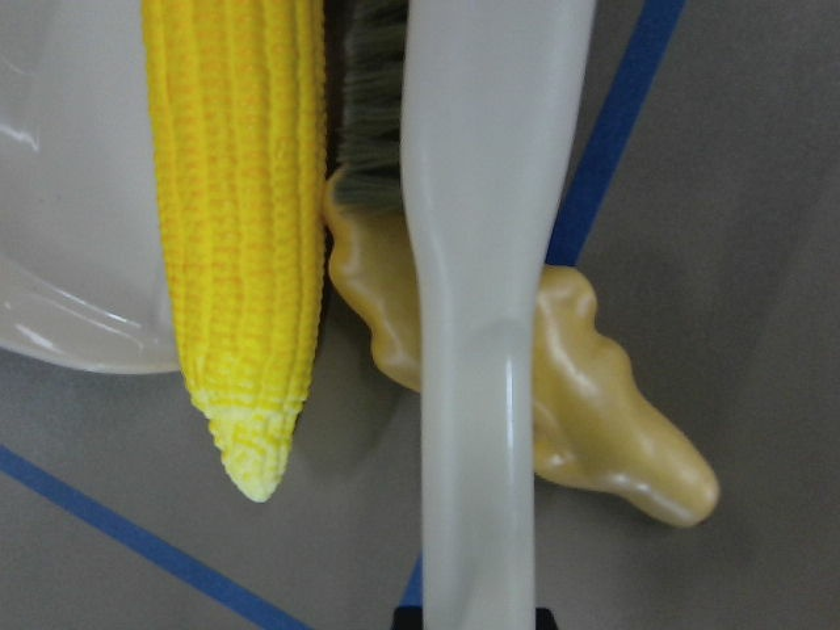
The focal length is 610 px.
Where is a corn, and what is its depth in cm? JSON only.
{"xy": [234, 68], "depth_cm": 15.3}
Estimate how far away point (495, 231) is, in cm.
10.6
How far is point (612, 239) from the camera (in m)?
0.17
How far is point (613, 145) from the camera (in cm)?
17.2
